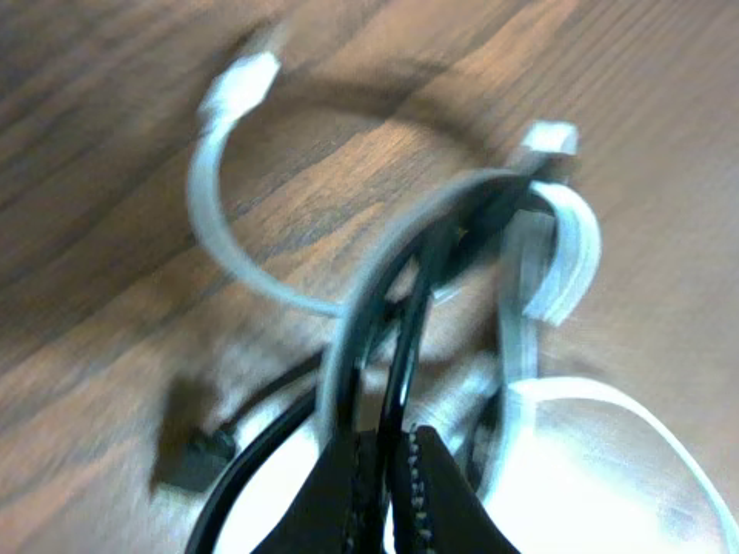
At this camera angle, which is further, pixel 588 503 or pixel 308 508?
pixel 588 503

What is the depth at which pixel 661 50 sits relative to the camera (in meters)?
0.191

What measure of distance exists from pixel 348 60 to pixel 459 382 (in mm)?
113

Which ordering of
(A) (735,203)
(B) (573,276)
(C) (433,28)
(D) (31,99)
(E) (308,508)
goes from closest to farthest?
(E) (308,508)
(D) (31,99)
(C) (433,28)
(B) (573,276)
(A) (735,203)

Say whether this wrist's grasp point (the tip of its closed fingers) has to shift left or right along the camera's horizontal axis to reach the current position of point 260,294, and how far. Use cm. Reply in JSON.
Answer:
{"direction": "left", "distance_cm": 3.6}

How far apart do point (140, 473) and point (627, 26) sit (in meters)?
0.229

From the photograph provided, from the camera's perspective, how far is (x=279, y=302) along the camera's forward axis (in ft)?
0.512

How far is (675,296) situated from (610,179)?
0.058m

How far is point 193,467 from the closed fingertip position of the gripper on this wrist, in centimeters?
8.3

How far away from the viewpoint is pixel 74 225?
0.458 ft

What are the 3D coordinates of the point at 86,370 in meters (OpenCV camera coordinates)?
(-0.079, 0.026, 0.142)

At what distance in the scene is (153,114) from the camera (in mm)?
143

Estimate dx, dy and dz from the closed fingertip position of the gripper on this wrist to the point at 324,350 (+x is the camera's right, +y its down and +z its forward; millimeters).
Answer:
(-17, -10, 66)

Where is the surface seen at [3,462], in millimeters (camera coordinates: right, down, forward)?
(-99, 50, 138)

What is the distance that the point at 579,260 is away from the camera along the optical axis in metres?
0.186

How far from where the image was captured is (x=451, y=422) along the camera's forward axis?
175 millimetres

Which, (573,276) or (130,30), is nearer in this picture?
(130,30)

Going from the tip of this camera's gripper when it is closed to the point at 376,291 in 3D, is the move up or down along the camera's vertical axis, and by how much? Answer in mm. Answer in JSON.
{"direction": "up", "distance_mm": 29}

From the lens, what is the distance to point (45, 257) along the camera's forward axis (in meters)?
0.138

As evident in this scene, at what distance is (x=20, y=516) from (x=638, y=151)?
0.237 metres

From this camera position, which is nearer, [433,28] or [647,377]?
[433,28]

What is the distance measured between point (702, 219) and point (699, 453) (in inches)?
3.98

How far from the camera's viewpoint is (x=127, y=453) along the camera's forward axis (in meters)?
0.147

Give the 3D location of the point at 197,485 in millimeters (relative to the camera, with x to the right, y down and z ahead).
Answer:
(-52, 63, 152)

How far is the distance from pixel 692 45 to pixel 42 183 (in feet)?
0.775

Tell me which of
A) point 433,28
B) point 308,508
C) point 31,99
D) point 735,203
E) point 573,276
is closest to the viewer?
point 308,508

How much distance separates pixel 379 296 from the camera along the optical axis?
0.531 feet
